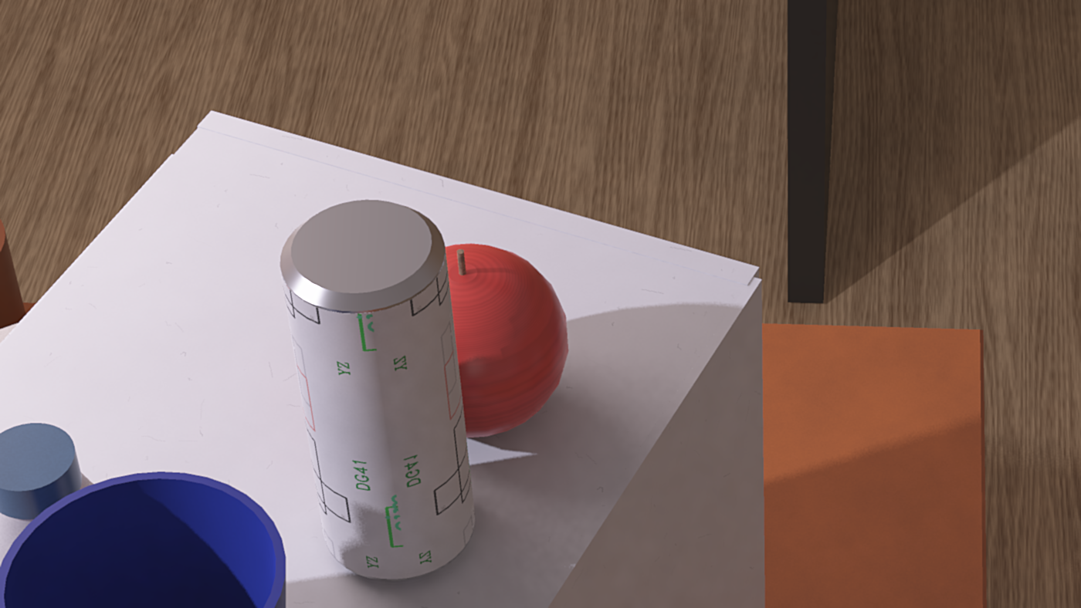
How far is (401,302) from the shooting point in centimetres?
89.2

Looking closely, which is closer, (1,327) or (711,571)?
(711,571)

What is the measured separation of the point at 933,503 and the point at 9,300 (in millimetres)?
499

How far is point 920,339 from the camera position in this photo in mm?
1518

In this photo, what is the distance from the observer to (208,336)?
1.077 meters

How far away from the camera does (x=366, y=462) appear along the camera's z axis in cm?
93.6

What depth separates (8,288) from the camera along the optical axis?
151.4 cm

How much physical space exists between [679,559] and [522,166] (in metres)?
1.842

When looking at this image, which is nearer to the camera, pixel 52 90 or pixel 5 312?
pixel 5 312

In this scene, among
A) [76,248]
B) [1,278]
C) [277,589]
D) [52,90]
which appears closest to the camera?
[277,589]

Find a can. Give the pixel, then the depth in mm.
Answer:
(380, 387), 912 mm

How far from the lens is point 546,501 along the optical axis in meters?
1.003

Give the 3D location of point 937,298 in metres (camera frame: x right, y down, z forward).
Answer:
(0.380, -0.005, 2.727)

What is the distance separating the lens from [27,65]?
3.086 m

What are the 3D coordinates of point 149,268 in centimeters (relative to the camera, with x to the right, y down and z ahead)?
(-15.2, -1.4, 110.8)

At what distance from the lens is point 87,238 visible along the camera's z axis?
286.8 cm

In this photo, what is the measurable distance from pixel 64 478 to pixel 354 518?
4.36 inches

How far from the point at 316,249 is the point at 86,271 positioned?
22.8cm
